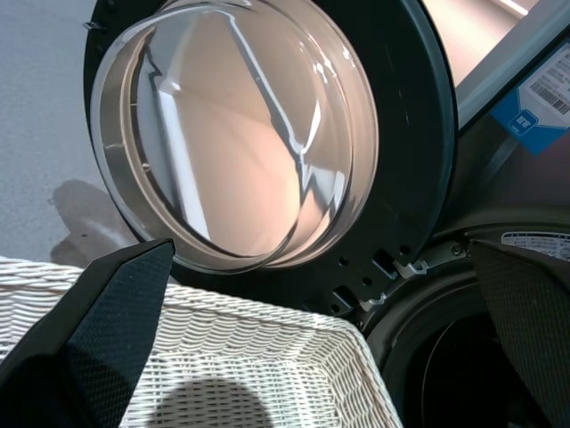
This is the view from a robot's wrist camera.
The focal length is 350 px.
[INFO] camera range to the blue label at pixel <535, 112>: 27.6 cm
[INFO] the blue label at pixel <535, 112> distance from the spot at <143, 306>: 32.2 cm
[INFO] nearer item, the spot at <287, 235> vs the spot at <143, 306>: The spot at <143, 306>
[INFO] closer one (the spot at <510, 131>, the spot at <89, 288>): The spot at <89, 288>
[INFO] range to the spot at <289, 87>: 28.4 cm
[INFO] the spot at <385, 14> camera distance: 25.0 cm
[INFO] the spot at <281, 190> z-depth: 34.2 cm
[INFO] measured distance the spot at <510, 131> to the spot at <289, 87>: 19.1 cm
